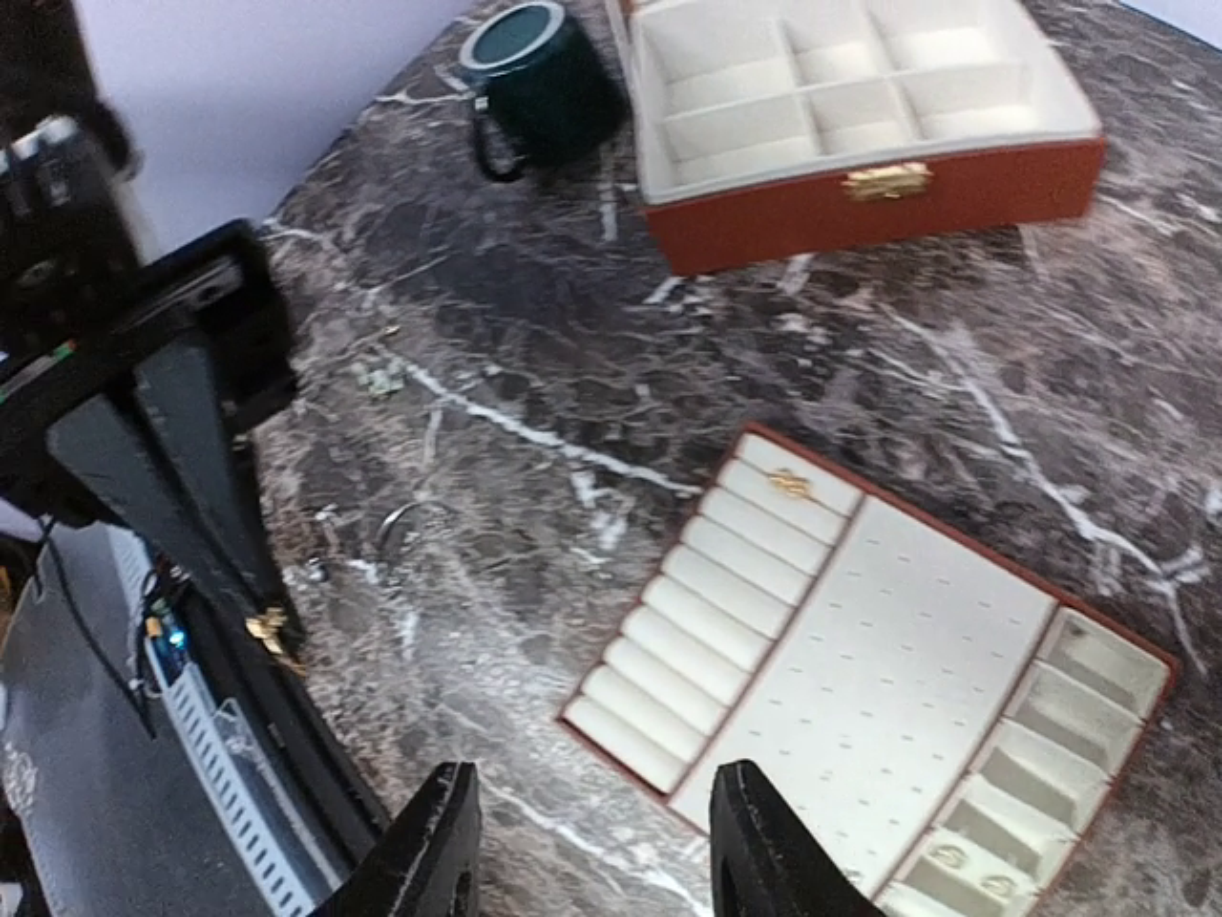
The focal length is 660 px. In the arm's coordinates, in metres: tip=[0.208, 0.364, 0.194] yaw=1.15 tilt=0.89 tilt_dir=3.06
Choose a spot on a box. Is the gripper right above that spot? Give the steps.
Box: at (808, 125)
Going straight down, the gripper lands at: (753, 736)
Error right in the picture ≈ 0.062 m
Error up in the picture ≈ 0.281 m
Picture right, in the arm's axes = (cos(yaw), sin(yaw)) = (cos(1.15), sin(1.15)) = (0.408, 0.913)
Picture up, in the arm's axes = (-sin(yaw), cos(yaw)) = (-0.913, 0.408)
Move = error right × picture right + error up × picture up = 0.062 × (0.408, 0.913) + 0.281 × (-0.913, 0.408) = (-0.231, 0.171) m
Goal = tip + move = (0.208, 0.364) + (-0.231, 0.171) = (-0.023, 0.535) m
Distance to move = √((-0.231)² + 0.171²) = 0.287 m
Lined up (within 0.02 m)? 0.287 ≥ 0.02, so no
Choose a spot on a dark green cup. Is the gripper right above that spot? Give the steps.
Dark green cup: at (537, 75)
Going straight down, the gripper lands at: (753, 736)
Error right in the picture ≈ -0.079 m
Error up in the picture ≈ 0.350 m
Picture right, in the arm's axes = (cos(yaw), sin(yaw)) = (cos(1.15), sin(1.15)) = (0.408, 0.913)
Picture up, in the arm's axes = (-sin(yaw), cos(yaw)) = (-0.913, 0.408)
Move = error right × picture right + error up × picture up = -0.079 × (0.408, 0.913) + 0.350 × (-0.913, 0.408) = (-0.352, 0.071) m
Goal = tip + move = (0.208, 0.364) + (-0.352, 0.071) = (-0.144, 0.435) m
Distance to move = √((-0.352)² + 0.071²) = 0.359 m
Lined up (within 0.02 m)? 0.359 ≥ 0.02, so no
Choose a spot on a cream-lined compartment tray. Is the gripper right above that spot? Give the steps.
Cream-lined compartment tray: at (944, 711)
Going straight down, the gripper lands at: (753, 736)
Error right in the picture ≈ 0.074 m
Error up in the picture ≈ 0.003 m
Picture right, in the arm's axes = (cos(yaw), sin(yaw)) = (cos(1.15), sin(1.15)) = (0.408, 0.913)
Picture up, in the arm's axes = (-sin(yaw), cos(yaw)) = (-0.913, 0.408)
Move = error right × picture right + error up × picture up = 0.074 × (0.408, 0.913) + 0.003 × (-0.913, 0.408) = (0.027, 0.069) m
Goal = tip + move = (0.208, 0.364) + (0.027, 0.069) = (0.235, 0.433) m
Distance to move = √(0.027² + 0.069²) = 0.074 m
Lined up (within 0.02 m)? 0.074 ≥ 0.02, so no
